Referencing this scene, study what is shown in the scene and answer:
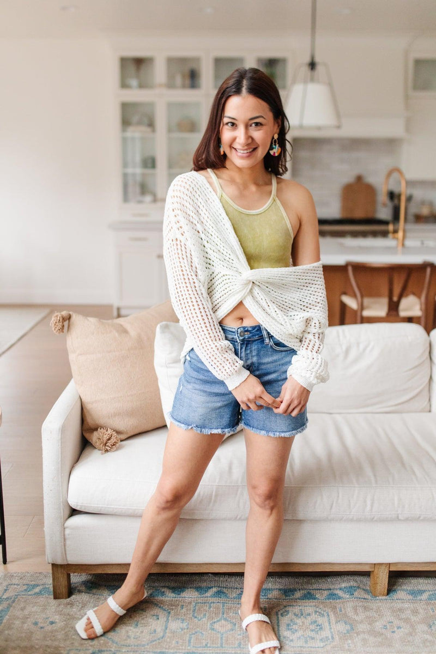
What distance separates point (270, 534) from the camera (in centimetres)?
163

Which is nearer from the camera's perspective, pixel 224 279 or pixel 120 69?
pixel 224 279

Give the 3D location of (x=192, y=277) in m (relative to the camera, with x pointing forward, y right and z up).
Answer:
(1.42, -0.06, 0.11)

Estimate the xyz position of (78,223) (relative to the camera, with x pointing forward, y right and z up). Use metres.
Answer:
(6.31, -1.41, 1.05)

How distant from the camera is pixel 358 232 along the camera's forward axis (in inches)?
235

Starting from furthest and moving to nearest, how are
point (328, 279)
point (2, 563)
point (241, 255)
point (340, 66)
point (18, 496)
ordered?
point (340, 66), point (328, 279), point (18, 496), point (2, 563), point (241, 255)

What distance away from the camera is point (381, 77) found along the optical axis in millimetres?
5703

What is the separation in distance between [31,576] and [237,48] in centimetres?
511

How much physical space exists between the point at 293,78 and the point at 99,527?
185 inches

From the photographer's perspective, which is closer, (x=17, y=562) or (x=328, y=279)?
(x=17, y=562)

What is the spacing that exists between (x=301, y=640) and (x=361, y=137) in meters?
5.10

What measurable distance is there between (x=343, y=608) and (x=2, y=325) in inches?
173

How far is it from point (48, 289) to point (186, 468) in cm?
519

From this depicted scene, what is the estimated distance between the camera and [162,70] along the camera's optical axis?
5730 mm

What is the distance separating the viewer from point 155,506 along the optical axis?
161cm

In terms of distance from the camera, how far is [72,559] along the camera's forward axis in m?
1.78

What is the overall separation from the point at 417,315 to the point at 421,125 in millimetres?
3090

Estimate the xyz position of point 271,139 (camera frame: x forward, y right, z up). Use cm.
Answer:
(150, 13, 45)

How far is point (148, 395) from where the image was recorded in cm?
200

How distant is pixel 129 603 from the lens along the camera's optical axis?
1692 mm

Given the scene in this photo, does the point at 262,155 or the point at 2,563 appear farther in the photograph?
the point at 2,563

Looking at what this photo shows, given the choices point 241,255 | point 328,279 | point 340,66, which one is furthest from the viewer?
point 340,66

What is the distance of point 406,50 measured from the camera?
224 inches
